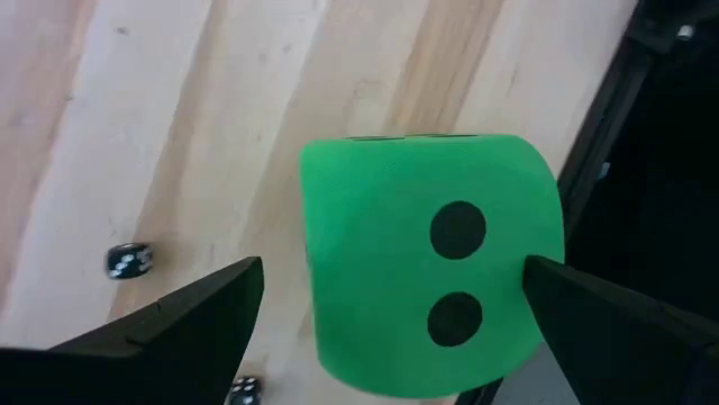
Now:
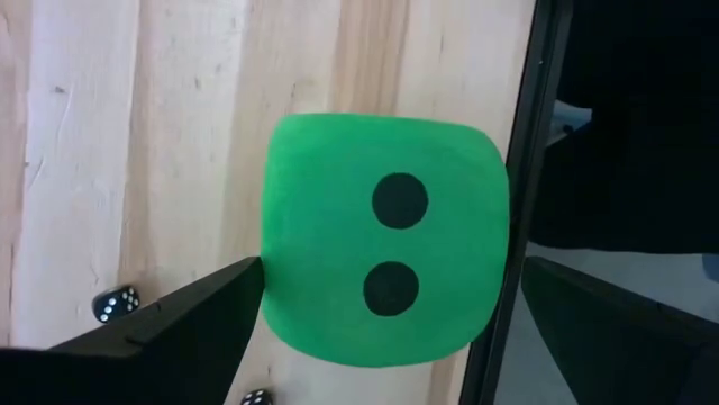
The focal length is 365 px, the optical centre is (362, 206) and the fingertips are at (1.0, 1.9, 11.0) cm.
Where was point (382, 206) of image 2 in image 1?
[440, 236]
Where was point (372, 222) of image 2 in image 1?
[429, 252]
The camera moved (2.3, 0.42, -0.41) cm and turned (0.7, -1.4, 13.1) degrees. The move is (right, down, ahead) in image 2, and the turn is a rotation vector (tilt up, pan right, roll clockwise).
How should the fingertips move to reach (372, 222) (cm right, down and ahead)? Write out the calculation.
Match in image 1: (429, 252)
Lens distortion: small
Corrected for the turn = (429, 252) rotated by (-0.7, 1.4, -13.1) degrees = (448, 239)
Shift in x = 448 - 372 = 76 px
Pixels from centre = 448 - 362 = 86 px
Depth = (focal length * move right - pixels from centre * move ahead) / shift = (365 * 2.3 - 86 * (-0.41)) / 76 = (839.5 - (-35.26)) / 76 = 874.76 / 76 = 11.5 cm
Right of the camera = (x - centre x) * depth / focal length = (372 - 362) * 11.5 / 365 = 0.3 cm
Down from the camera = (y - centre y) * depth / focal length = (222 - 206) * 11.5 / 365 = 0.5 cm
From the fingertips = (right, down, depth) - fingertips = (0.3, 0.5, 11.5) - (1.0, 1.9, 11.0) = (-0.7, -1.4, 0.5) cm
Between the fingers? maybe
